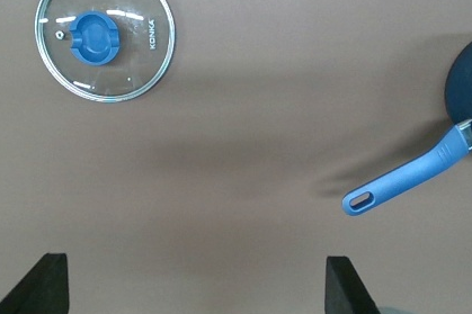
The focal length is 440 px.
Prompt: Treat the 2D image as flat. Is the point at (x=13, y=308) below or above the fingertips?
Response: Below

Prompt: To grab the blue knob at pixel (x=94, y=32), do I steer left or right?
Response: Left

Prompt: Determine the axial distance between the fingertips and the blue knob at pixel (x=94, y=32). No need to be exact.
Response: Approximately 0.34 m

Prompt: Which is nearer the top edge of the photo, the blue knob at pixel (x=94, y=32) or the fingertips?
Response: The blue knob at pixel (x=94, y=32)

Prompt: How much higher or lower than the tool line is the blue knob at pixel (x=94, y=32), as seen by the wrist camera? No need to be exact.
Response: 0.11 m up

